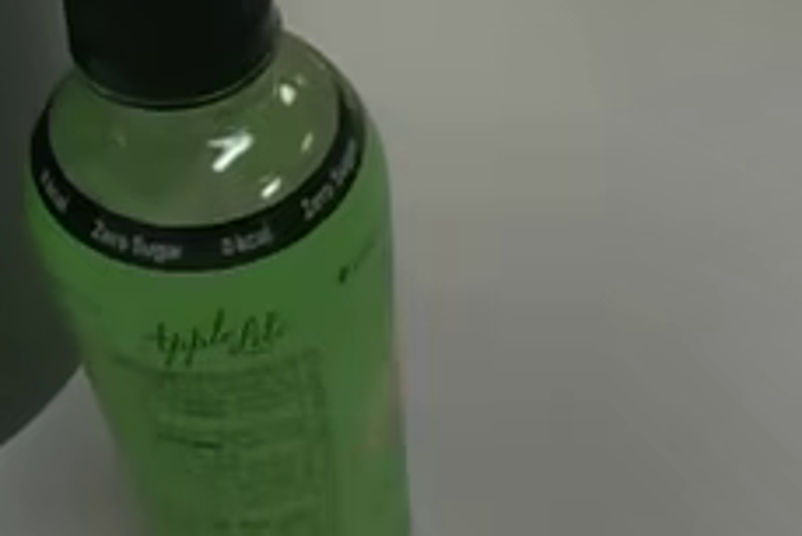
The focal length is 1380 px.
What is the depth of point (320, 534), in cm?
30.1
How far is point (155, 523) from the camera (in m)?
0.305
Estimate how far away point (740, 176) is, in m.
0.454
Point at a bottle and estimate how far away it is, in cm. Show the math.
Location: (218, 236)
Edges: (51, 270), (390, 248)
Size in pixels = √((390 − 51)² + (270 − 248)²) = 340 px
Physical size ≈ 5.8 cm
Depth = focal length × physical size / size in pixels = 1380 × 5.8 / 340 = 23.5 cm
